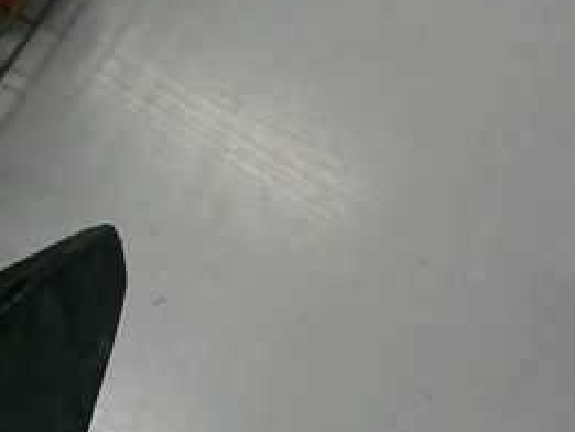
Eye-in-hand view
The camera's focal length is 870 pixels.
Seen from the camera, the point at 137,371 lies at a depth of 0.457 metres.
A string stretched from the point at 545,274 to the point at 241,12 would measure 0.220 metres.
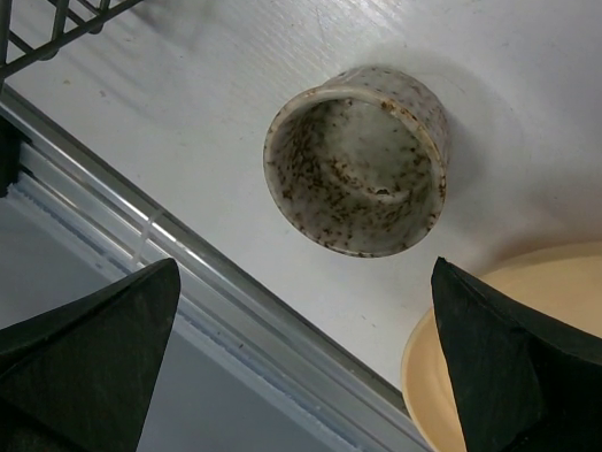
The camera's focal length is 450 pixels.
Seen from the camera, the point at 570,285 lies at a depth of 0.193 metres.
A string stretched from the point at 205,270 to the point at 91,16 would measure 0.160 metres.
